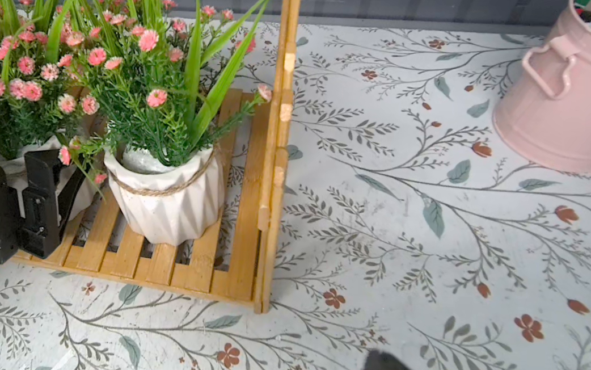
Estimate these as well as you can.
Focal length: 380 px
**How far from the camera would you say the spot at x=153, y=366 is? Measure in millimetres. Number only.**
275

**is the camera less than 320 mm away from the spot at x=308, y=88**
No

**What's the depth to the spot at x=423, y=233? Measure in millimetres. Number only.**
367

